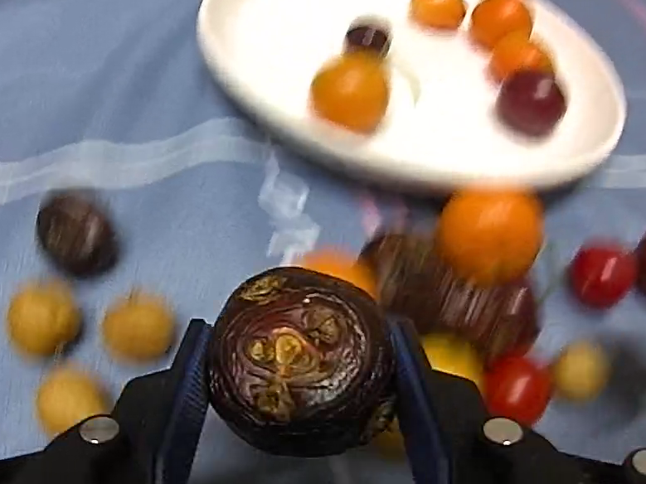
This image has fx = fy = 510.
If the camera image is displayed rotated a half-turn, which side, left or right, would the red tomato at (603,271) be on relative to the dark chestnut-like fruit at (298,365)?
left
Suppose we store range-from-camera for the dark chestnut-like fruit at (298,365) and the red tomato at (603,271). Which gets the maximum of the two ranges, the red tomato at (603,271) or the dark chestnut-like fruit at (298,365)?
the red tomato
Seen from the camera, does reaching the dark chestnut-like fruit at (298,365) from its left put the hand between the red tomato at (603,271) and the dark chestnut-like fruit at (298,365)?
no
Would the dark chestnut-like fruit at (298,365) need a longer hook than the red tomato at (603,271) to pull it in to the camera?
no
